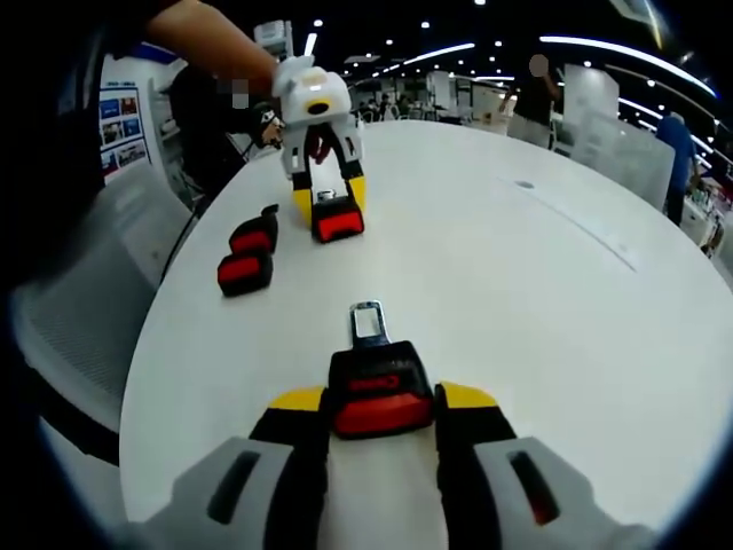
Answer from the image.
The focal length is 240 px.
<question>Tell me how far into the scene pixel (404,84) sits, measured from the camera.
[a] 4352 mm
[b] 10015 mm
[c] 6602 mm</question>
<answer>[a] 4352 mm</answer>
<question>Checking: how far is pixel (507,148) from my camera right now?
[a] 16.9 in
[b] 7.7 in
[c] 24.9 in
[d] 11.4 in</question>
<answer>[c] 24.9 in</answer>
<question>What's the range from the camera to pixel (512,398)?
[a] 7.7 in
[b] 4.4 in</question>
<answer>[b] 4.4 in</answer>
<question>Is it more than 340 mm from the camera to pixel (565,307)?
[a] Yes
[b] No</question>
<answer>[b] No</answer>
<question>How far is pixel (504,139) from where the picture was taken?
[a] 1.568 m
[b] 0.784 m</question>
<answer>[b] 0.784 m</answer>
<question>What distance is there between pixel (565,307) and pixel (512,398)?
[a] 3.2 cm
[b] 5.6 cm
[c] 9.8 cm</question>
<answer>[c] 9.8 cm</answer>
